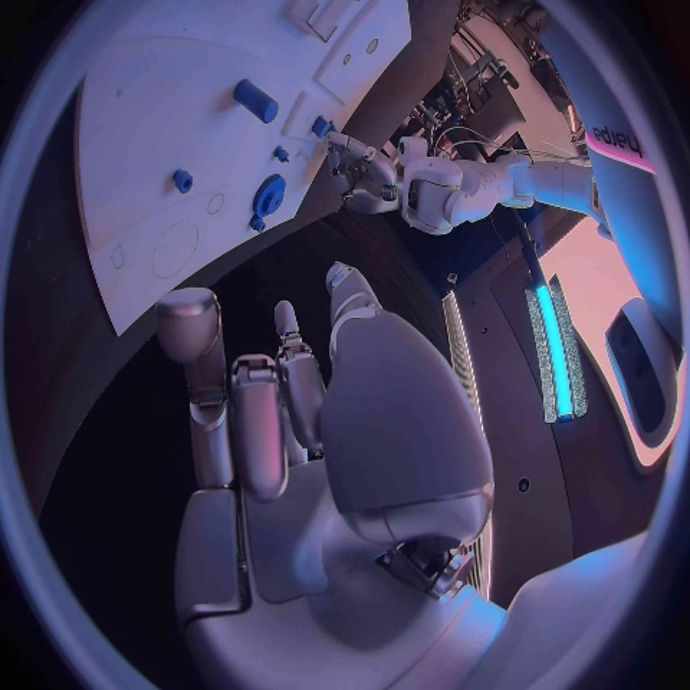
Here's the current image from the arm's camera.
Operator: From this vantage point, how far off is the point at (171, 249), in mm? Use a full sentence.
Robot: In camera coordinates, the point at (171, 249) has a depth of 158mm.
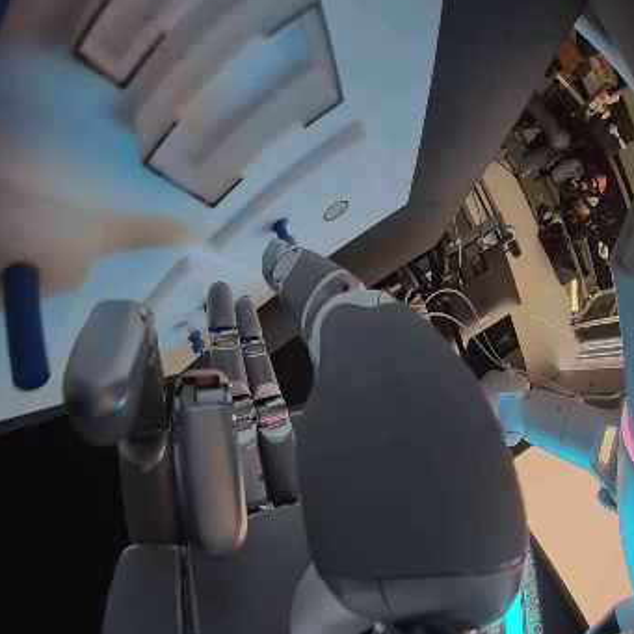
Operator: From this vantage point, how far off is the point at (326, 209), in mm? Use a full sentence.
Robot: In camera coordinates, the point at (326, 209) has a depth of 188mm.
